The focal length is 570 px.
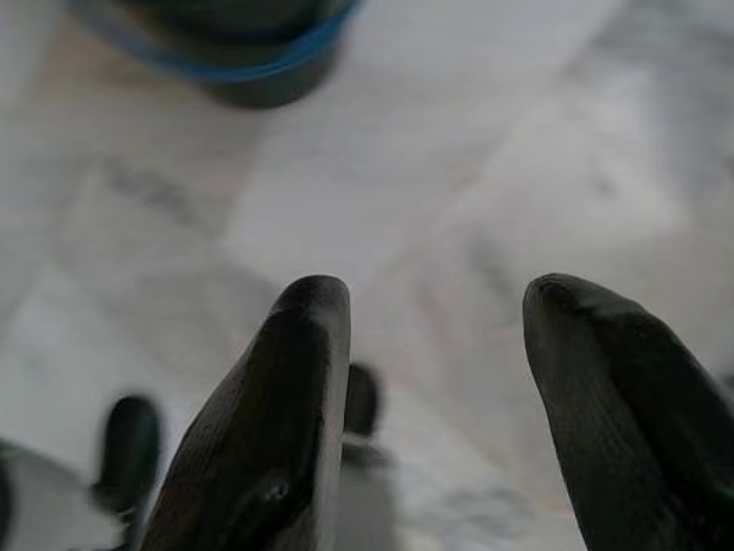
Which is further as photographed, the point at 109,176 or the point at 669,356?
the point at 109,176

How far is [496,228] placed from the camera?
67.6cm

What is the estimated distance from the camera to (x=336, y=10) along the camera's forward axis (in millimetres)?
493

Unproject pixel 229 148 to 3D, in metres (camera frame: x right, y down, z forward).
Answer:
(-0.183, -0.168, 0.729)

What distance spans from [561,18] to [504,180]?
26.2 centimetres

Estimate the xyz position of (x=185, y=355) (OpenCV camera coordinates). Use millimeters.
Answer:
(-216, 94, 665)

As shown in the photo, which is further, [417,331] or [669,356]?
[417,331]

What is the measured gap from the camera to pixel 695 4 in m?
0.791

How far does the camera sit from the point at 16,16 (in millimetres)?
768

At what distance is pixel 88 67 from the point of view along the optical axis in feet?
2.506

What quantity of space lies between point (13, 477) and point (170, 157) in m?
0.497

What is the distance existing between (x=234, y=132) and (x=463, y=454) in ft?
1.616

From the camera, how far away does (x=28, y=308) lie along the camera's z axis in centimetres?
68.9

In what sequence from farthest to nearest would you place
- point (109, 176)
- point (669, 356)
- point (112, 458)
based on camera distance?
point (109, 176) → point (112, 458) → point (669, 356)

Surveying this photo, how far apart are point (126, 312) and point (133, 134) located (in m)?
0.247

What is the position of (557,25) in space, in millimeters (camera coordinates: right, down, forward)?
(256, -338, 750)

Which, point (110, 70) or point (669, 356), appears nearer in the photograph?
point (669, 356)

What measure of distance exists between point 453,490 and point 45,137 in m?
0.702

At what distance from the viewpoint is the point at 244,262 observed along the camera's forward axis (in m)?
0.684

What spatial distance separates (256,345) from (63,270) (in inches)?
28.68

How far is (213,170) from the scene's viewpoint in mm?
722

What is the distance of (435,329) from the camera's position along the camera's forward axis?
2.187 feet

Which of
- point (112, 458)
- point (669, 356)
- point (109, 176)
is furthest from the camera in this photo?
point (109, 176)
